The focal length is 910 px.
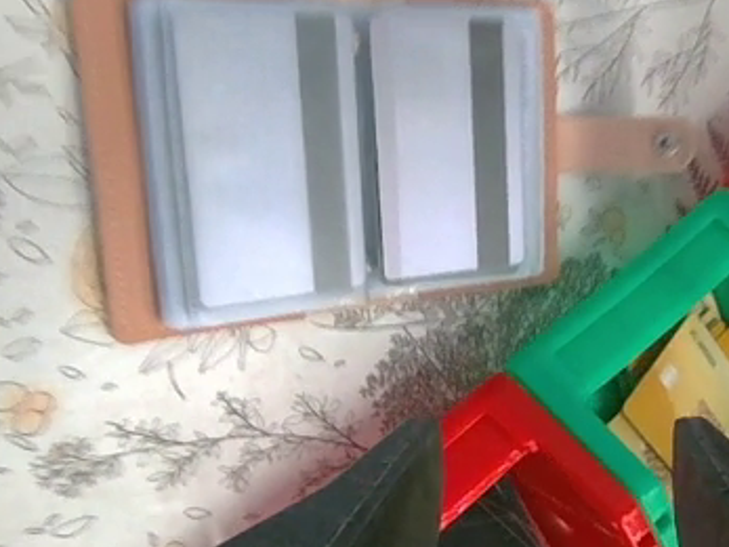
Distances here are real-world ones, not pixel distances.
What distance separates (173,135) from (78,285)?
52 millimetres

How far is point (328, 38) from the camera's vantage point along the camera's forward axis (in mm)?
291

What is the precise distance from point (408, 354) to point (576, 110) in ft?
0.375

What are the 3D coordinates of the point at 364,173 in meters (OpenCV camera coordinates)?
(0.001, -0.032, 0.302)

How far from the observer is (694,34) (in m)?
0.363

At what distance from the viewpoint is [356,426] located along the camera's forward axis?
12.94 inches

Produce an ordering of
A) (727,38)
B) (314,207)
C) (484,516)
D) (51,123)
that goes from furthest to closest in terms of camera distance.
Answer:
(727,38) → (484,516) → (314,207) → (51,123)

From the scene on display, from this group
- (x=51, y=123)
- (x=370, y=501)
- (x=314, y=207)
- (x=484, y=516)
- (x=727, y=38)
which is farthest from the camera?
(x=727, y=38)

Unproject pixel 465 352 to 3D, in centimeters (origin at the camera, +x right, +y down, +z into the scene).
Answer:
(3.9, 3.0, 34.2)

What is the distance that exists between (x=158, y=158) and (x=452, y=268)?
102mm

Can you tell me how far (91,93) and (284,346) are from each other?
96 mm

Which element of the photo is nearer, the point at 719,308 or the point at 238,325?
the point at 238,325

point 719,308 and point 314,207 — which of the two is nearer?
point 314,207

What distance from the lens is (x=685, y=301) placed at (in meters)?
0.324

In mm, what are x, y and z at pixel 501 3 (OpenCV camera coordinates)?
(49, -97, 324)

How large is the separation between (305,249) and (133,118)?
2.41 inches

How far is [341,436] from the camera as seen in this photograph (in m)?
0.327

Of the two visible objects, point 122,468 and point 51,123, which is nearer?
point 51,123

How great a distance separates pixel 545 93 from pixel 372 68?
0.072 m

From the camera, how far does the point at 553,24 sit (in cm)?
33.2

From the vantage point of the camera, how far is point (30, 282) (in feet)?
0.922

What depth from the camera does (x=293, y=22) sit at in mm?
287

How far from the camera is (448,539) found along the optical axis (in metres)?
0.324
